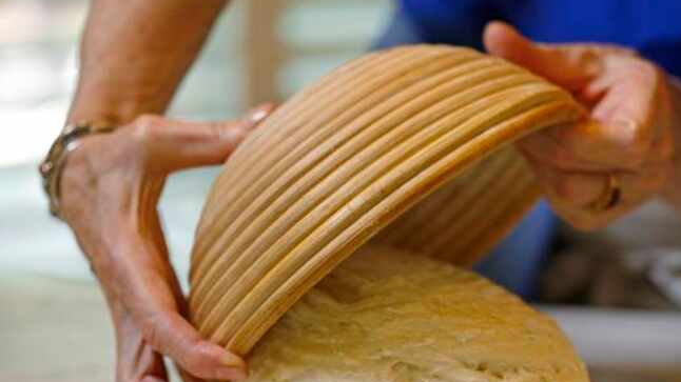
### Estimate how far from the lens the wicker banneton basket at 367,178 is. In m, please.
1.02 m from the camera.

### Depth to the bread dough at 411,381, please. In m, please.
It's roughly 1.07 m from the lens.

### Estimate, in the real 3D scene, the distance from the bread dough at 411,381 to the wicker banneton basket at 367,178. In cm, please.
Around 12 cm, point to point.

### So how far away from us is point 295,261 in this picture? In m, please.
Roughly 1.03 m from the viewpoint.

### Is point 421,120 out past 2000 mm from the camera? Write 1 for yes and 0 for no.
0

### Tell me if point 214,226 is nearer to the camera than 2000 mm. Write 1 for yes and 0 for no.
1

